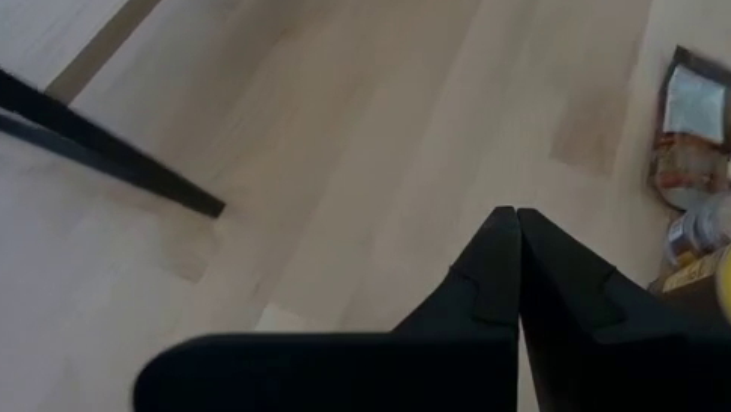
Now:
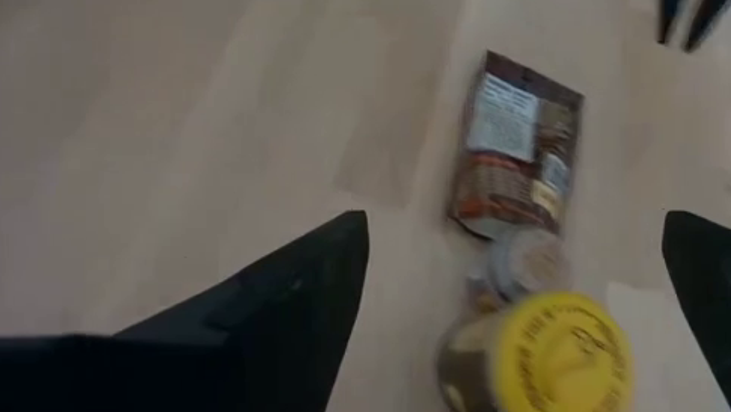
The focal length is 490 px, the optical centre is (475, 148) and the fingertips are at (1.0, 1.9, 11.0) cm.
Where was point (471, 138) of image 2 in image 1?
[667, 121]
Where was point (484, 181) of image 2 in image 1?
[681, 159]
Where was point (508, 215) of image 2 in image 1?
[703, 186]
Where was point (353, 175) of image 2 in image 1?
[566, 149]
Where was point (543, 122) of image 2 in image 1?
out of view
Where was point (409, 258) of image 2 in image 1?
[613, 219]
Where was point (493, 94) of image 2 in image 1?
[685, 84]
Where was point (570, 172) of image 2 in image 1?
out of view
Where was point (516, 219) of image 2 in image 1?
[710, 189]
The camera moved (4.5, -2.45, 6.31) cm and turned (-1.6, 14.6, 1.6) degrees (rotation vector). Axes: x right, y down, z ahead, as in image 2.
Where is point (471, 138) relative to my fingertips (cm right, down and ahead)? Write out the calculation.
Same point in image 1: (667, 121)
Lens distortion: small
Corrected for the turn = (667, 121) rotated by (1.6, -14.6, -1.6) degrees = (533, 106)
Shift in x = 533 - 471 = 62 px
Pixels from centre = 533 - 475 = 58 px
Depth = (focal length * move right - pixels from centre * move ahead) / shift = (490 * 4.5 - 58 * 6.31) / 62 = (2205 - 365.98) / 62 = 1839.02 / 62 = 29.7 cm
Right of the camera = (x - centre x) * depth / focal length = (471 - 475) * 29.7 / 490 = -0.2 cm
Down from the camera = (y - centre y) * depth / focal length = (138 - 148) * 29.7 / 490 = -0.6 cm
From the fingertips = (right, down, depth) - fingertips = (-0.2, -0.6, 29.7) - (1.0, 1.9, 11.0) = (-1.2, -2.5, 18.7) cm
If I closed now, would that point be between the fingertips? no
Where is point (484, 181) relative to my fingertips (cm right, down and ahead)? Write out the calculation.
Same point in image 1: (681, 159)
Lens distortion: small
Corrected for the turn = (681, 159) rotated by (1.6, -14.6, -1.6) degrees = (546, 141)
Shift in x = 546 - 484 = 62 px
Pixels from centre = 546 - 475 = 71 px
Depth = (focal length * move right - pixels from centre * move ahead) / shift = (490 * 4.5 - 71 * 6.31) / 62 = (2205 - 448.01) / 62 = 1756.99 / 62 = 28.3 cm
Right of the camera = (x - centre x) * depth / focal length = (484 - 475) * 28.3 / 490 = 0.5 cm
Down from the camera = (y - centre y) * depth / focal length = (181 - 148) * 28.3 / 490 = 1.9 cm
From the fingertips = (right, down, depth) - fingertips = (0.5, 1.9, 28.3) - (1.0, 1.9, 11.0) = (-0.5, 0.0, 17.3) cm
If I closed now, would that point be between the fingertips? no
